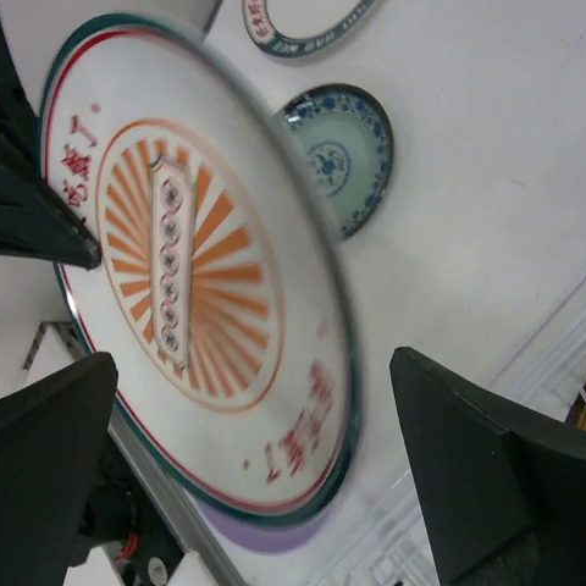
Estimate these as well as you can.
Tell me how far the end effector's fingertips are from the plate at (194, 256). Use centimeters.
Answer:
4.2
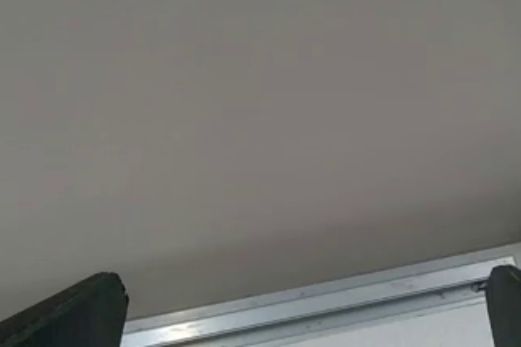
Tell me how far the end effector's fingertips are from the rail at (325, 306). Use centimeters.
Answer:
15.9
